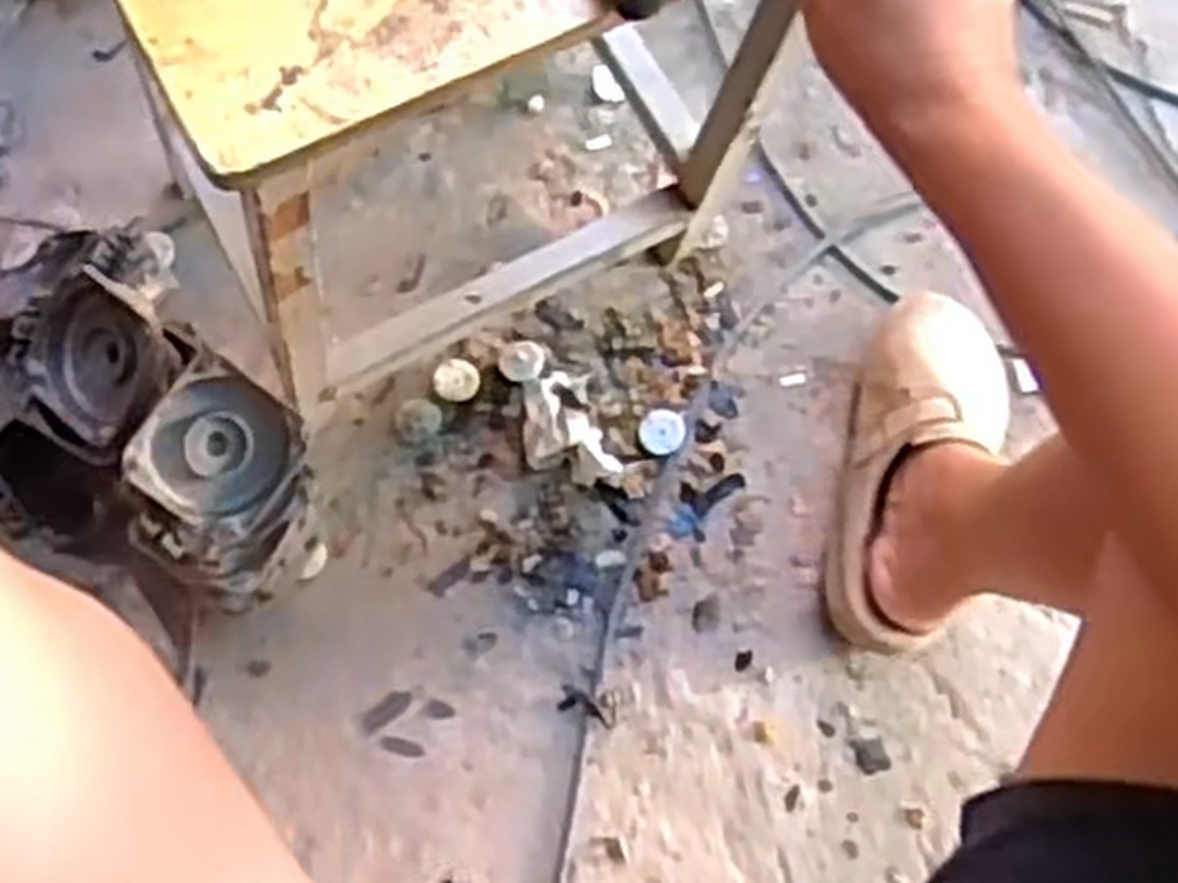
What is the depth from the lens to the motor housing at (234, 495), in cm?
79.8
